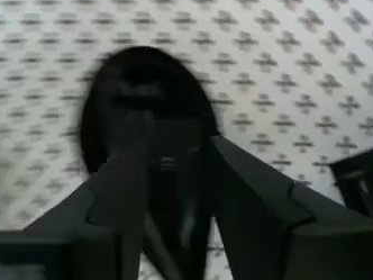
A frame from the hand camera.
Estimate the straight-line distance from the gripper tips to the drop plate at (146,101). 1.3 inches.
